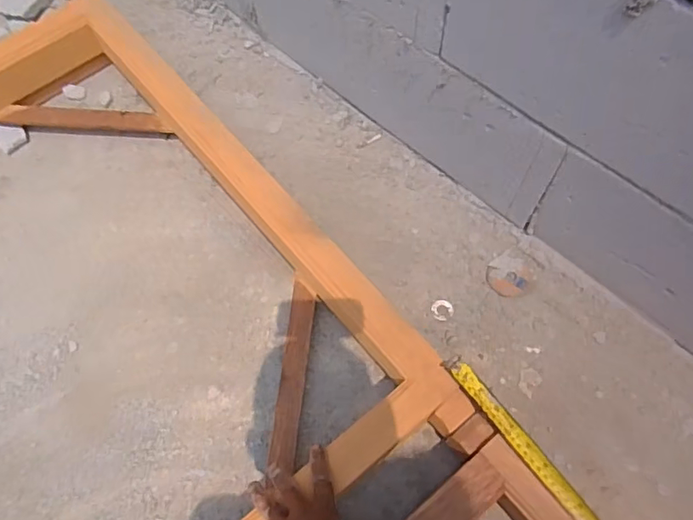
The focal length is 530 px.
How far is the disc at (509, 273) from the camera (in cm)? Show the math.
Edge pixels: (485, 273), (533, 273)
Real size ≈ 7.1 cm
Apparent size = 533 - 485 = 48 px
Distance from the camera = focal length * real size / apparent size = 530 * 7.1 / 48 = 78.4 cm
